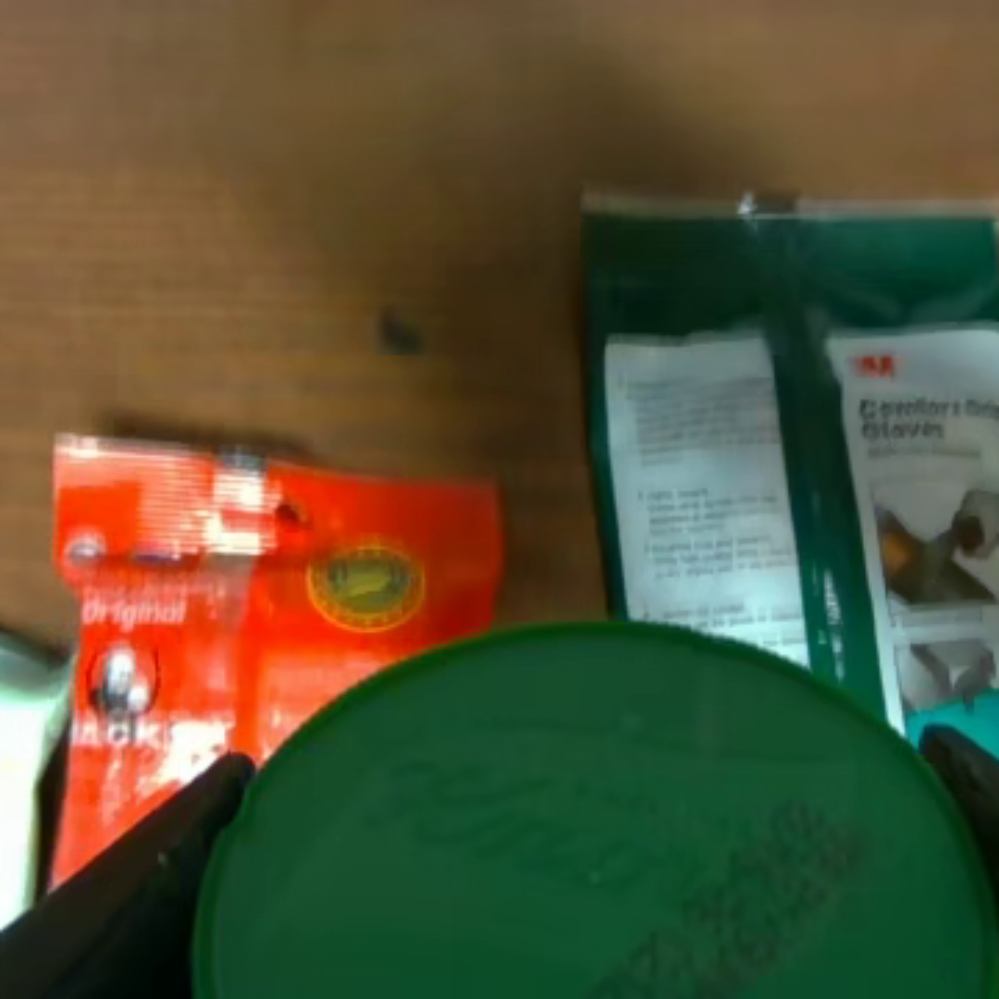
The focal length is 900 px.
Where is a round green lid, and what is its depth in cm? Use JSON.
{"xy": [589, 814], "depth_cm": 7.0}
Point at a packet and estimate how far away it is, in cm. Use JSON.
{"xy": [811, 462], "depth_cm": 26.2}
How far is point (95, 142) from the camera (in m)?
0.27
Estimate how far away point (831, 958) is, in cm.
6.5
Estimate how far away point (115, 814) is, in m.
0.20
